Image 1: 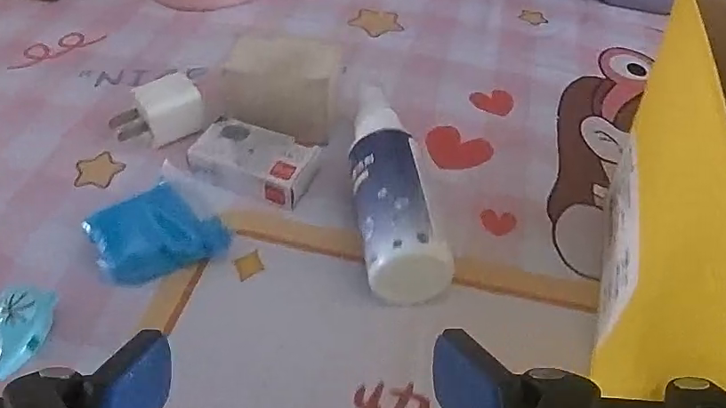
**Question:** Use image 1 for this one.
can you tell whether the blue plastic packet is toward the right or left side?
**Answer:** left

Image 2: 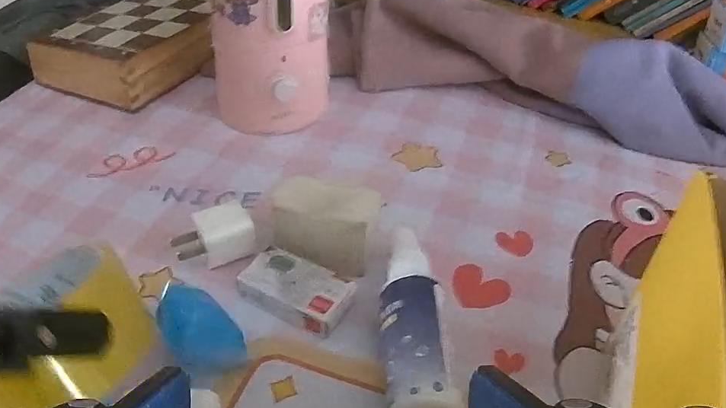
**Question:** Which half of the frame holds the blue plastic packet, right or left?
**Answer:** left

